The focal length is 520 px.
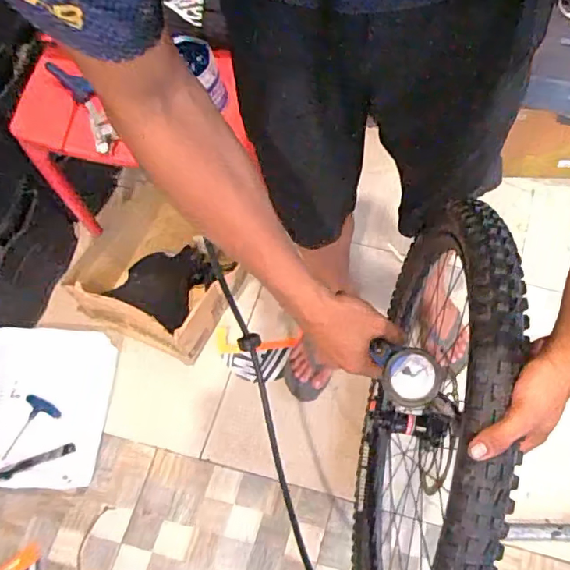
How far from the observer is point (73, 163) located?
130.1cm

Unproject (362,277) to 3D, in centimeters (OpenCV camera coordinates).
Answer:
(20.7, -1.0, 130.1)

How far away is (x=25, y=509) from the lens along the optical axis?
1126mm

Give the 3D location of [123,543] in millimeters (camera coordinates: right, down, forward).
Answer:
(-321, 538, 1073)

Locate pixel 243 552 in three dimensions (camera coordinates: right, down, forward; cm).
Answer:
(-7.7, 55.3, 103.4)

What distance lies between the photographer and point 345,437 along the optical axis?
1091 millimetres

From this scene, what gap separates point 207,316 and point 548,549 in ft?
2.905

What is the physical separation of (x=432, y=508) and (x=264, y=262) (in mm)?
486

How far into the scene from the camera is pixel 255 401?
1.174 meters

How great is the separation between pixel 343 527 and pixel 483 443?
26.81 inches

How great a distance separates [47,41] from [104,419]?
73.0cm

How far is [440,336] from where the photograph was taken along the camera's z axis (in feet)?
3.830

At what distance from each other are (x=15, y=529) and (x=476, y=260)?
3.559 ft

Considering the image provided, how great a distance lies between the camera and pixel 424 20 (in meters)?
0.524

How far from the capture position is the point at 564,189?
1221 mm

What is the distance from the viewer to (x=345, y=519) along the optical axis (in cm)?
101.4

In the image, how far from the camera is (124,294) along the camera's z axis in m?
1.292

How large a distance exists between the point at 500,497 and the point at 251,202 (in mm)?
350
